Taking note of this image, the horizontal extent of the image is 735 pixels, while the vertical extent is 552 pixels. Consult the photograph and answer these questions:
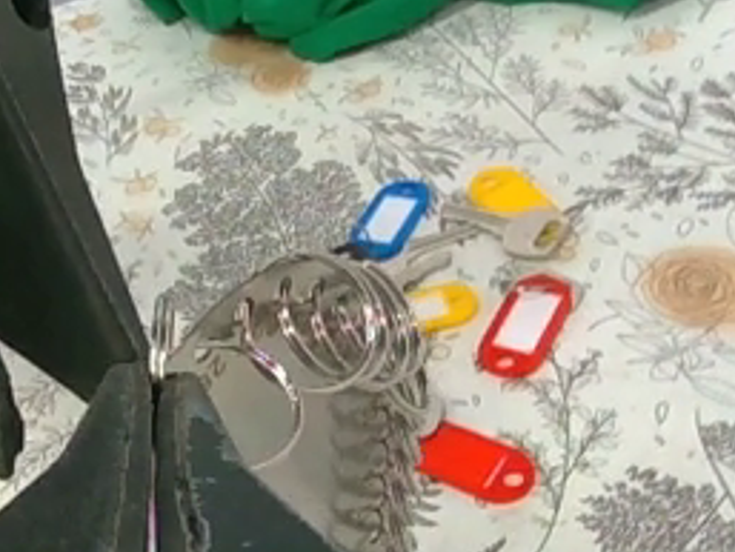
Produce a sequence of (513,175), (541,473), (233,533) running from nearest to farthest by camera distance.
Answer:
(233,533) < (541,473) < (513,175)

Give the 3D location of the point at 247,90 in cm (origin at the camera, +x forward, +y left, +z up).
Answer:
(55.9, 6.1, 9.3)

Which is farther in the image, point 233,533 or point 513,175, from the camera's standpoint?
point 513,175

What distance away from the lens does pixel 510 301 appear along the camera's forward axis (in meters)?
0.420

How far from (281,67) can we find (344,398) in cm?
25.6

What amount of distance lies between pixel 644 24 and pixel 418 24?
106 millimetres

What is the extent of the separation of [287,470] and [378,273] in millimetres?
84

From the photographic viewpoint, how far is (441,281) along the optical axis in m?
0.437

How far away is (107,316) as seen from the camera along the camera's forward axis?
0.582ft

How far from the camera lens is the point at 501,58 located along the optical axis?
21.35 inches

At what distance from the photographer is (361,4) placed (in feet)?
1.837

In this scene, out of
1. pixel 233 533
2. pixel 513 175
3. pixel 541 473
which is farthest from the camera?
pixel 513 175

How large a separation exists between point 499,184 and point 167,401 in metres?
0.353

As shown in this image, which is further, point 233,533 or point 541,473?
point 541,473

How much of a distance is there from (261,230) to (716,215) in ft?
0.575

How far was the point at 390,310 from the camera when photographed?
387 millimetres

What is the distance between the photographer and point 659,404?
38.2 cm

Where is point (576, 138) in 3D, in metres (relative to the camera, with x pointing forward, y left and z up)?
(0.489, -0.085, 0.057)

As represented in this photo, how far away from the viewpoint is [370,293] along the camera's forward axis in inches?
15.37

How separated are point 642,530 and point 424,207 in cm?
16.8

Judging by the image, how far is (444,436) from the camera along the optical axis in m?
0.380

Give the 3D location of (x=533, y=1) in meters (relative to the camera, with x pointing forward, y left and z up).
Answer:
(0.571, -0.079, 0.135)
